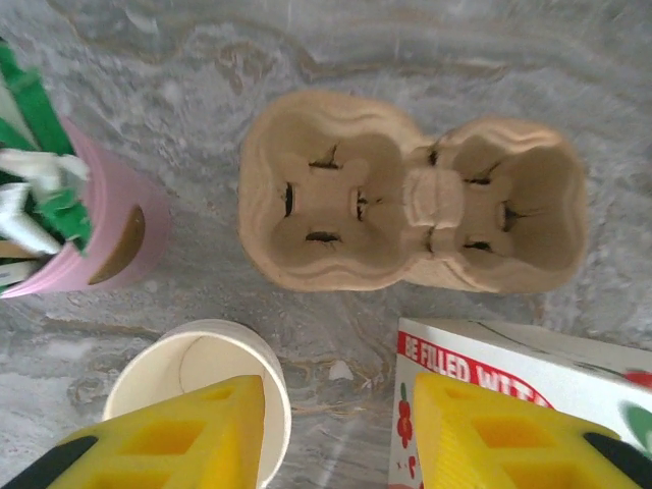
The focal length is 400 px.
To fit around the brown pulp cup carrier, the fingers should spread 10 cm.
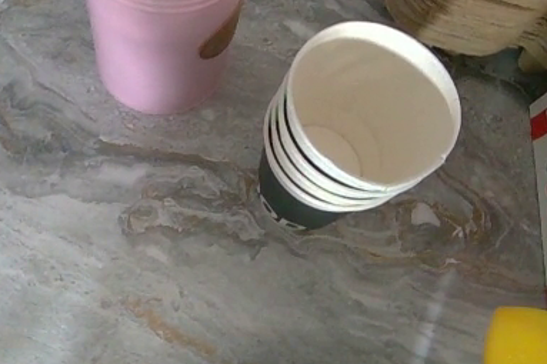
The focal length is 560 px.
To fit around the white paper cup at (373, 102), the fingers should spread 9 cm.
